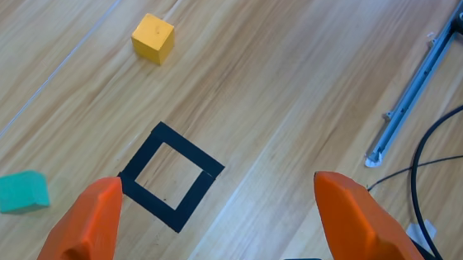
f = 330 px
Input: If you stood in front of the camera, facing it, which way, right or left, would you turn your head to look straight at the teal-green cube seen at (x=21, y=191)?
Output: right
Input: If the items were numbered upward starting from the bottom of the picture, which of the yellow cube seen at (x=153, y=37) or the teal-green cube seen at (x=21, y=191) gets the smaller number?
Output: the teal-green cube
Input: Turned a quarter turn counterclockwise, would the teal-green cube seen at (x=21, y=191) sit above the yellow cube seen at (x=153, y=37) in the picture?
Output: no
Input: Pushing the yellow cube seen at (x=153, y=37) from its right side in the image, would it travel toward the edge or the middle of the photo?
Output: the edge
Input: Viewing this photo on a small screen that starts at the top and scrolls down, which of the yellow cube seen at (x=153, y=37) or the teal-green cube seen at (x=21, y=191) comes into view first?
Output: the yellow cube
